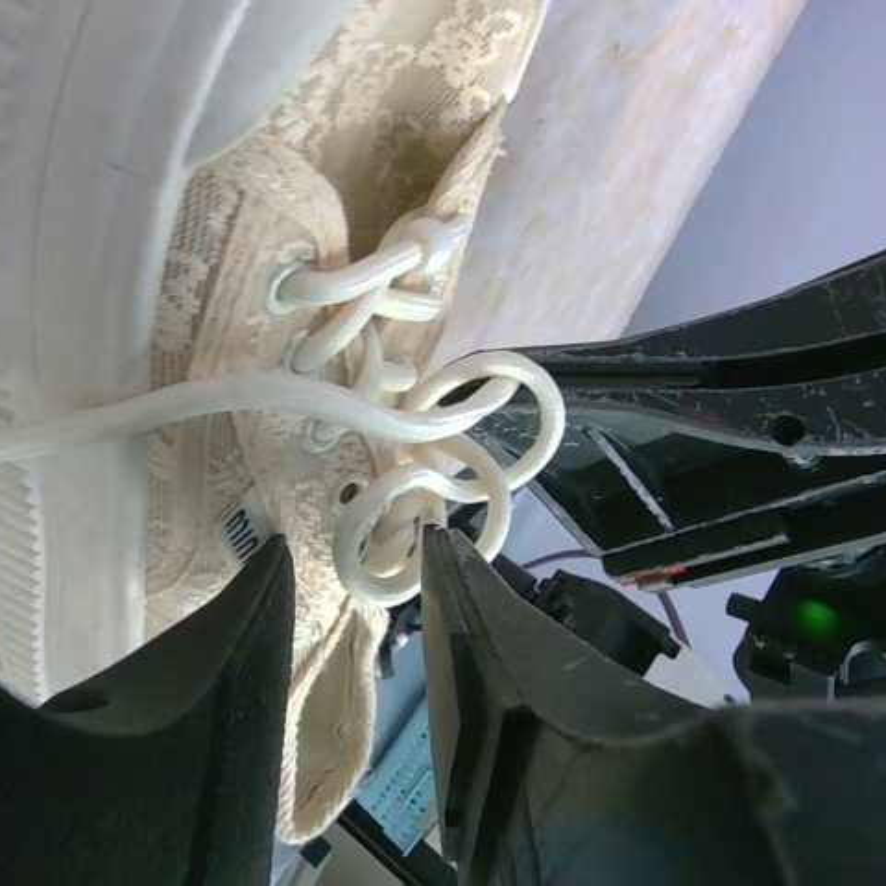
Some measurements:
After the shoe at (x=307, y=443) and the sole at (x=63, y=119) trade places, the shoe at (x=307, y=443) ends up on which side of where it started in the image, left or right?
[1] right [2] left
[2] left
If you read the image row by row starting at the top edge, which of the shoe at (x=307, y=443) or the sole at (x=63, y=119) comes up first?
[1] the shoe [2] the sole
[2] the sole
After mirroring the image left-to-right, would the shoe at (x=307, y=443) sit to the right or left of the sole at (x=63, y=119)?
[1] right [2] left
[2] left
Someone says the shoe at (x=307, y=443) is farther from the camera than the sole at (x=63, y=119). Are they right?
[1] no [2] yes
[2] yes
